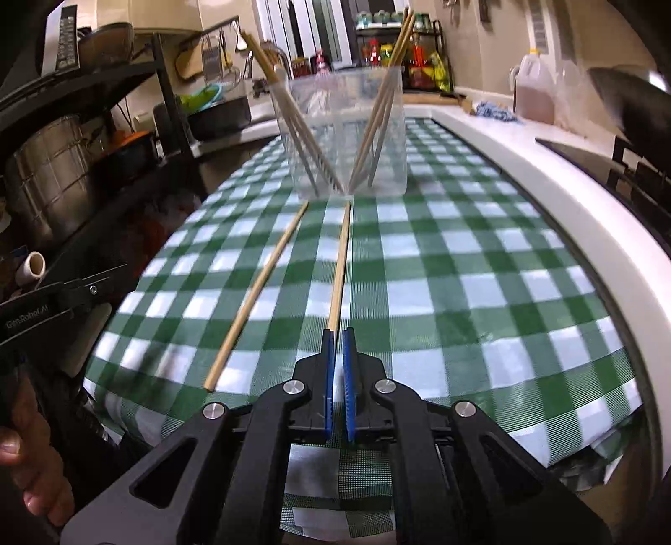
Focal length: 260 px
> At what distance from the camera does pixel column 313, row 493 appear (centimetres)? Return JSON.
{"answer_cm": 9.1}
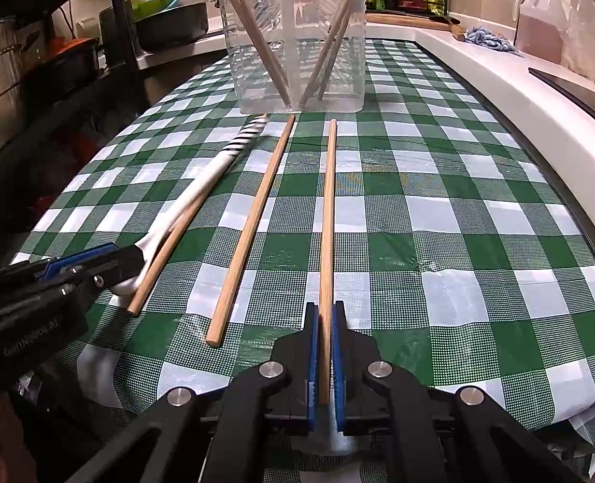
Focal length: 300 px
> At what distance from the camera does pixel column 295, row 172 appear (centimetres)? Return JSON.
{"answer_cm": 21.5}
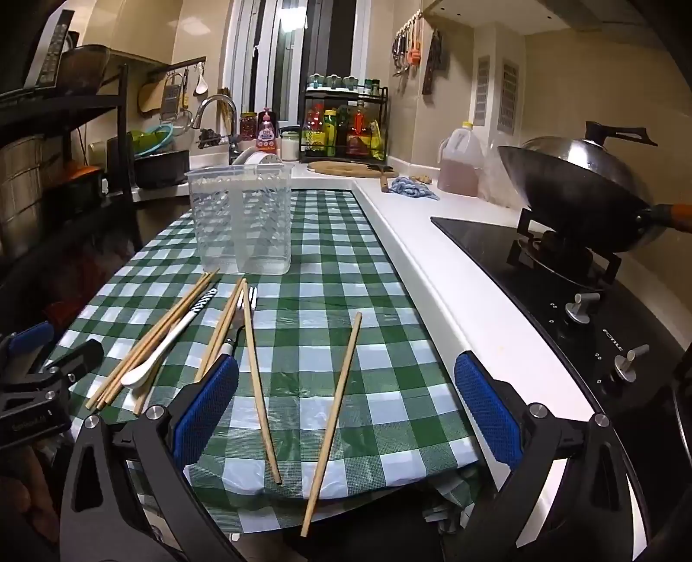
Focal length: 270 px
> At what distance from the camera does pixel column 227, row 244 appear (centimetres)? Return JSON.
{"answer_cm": 35.2}
